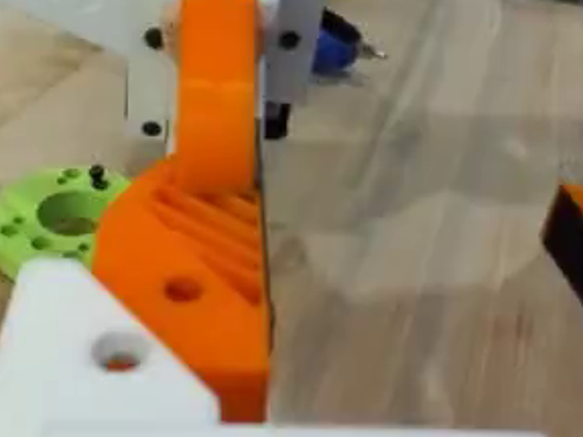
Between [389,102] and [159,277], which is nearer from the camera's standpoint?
[159,277]

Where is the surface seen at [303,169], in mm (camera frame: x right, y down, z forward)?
(7, -33, 491)

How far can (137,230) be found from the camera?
166 millimetres

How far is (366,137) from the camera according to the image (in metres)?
0.535

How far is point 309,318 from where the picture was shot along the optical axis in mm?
389

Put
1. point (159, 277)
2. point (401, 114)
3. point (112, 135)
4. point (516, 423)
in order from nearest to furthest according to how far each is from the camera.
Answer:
point (159, 277)
point (516, 423)
point (112, 135)
point (401, 114)

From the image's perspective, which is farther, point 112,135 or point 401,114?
point 401,114

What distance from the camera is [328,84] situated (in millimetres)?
584

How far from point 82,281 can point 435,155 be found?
410 millimetres

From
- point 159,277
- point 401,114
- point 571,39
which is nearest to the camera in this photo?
point 159,277

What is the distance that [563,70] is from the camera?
2.196 feet

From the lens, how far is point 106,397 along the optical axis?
0.121m

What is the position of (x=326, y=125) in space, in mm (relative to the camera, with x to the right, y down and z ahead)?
(24, -68, 538)

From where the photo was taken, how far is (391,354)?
0.382 m

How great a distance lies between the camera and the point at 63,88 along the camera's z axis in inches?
20.38

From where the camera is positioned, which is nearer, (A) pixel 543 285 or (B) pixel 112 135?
(A) pixel 543 285

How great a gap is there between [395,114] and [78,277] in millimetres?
437

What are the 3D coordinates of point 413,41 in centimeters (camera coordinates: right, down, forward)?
(10.8, -15.9, 66.9)

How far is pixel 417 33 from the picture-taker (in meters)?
0.686

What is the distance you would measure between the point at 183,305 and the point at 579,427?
280 millimetres

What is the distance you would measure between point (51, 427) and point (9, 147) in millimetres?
384

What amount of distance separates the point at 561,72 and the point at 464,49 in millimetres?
84

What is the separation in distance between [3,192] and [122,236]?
25.9cm
